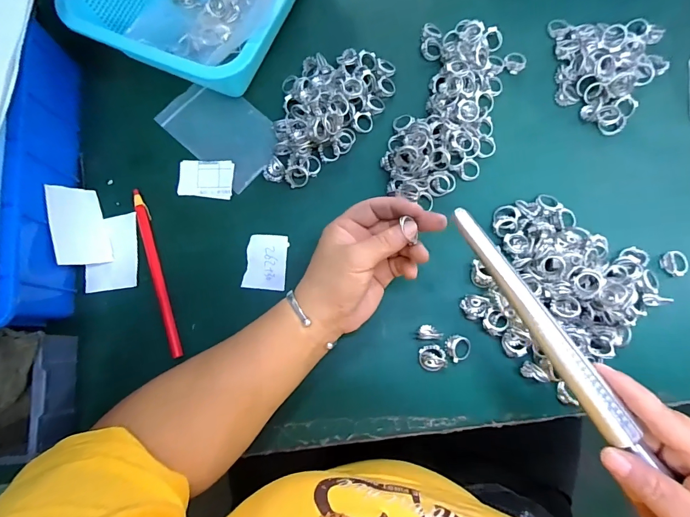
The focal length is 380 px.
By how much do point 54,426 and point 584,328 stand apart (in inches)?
17.96

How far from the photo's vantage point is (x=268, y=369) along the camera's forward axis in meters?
0.291

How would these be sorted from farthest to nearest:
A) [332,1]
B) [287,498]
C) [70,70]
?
[332,1]
[70,70]
[287,498]

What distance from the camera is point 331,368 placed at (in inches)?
13.49

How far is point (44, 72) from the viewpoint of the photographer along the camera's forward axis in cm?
35.3

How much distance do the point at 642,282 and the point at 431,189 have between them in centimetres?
20.7

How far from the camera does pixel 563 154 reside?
38.9 cm

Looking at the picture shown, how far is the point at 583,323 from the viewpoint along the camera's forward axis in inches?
13.27

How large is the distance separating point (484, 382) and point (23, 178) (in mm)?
425

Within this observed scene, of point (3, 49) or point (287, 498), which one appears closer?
point (287, 498)

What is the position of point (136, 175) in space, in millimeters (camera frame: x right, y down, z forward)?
(-215, -86, 395)

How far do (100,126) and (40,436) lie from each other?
29.9 centimetres

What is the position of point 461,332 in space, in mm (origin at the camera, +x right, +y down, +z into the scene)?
(106, 68, 350)

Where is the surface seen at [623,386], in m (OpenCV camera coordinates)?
(0.178, 0.082, 0.246)

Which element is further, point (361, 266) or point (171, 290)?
point (171, 290)

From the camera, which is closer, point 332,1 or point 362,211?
point 362,211

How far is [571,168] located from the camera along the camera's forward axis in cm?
38.7

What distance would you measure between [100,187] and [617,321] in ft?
1.650

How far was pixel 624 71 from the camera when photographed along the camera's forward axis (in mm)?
379

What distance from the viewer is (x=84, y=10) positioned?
0.357m

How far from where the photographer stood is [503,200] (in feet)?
1.227

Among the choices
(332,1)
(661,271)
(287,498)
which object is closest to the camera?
(287,498)

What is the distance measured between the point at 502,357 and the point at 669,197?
0.230 meters
